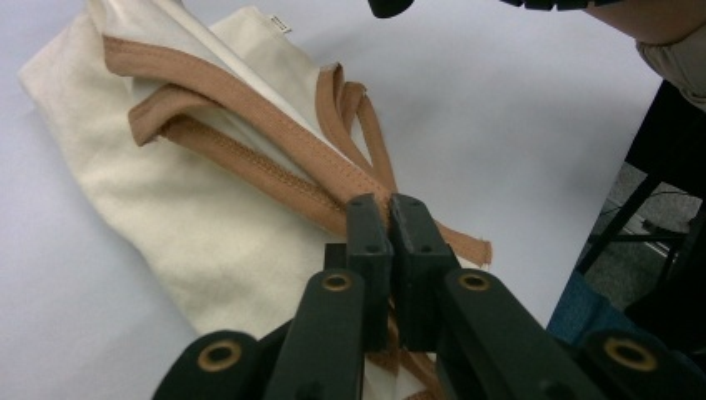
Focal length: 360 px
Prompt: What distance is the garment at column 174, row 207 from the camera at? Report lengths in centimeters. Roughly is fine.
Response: 16 centimeters, roughly.

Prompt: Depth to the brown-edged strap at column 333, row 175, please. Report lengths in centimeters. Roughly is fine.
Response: The depth is 13 centimeters.

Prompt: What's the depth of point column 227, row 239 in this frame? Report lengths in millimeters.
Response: Roughly 153 millimeters.

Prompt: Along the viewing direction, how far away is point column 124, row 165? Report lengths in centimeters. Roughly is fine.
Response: About 16 centimeters from the camera.

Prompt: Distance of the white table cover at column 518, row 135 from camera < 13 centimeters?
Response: No.

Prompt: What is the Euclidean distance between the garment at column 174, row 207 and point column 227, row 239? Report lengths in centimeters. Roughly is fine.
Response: They're about 3 centimeters apart.

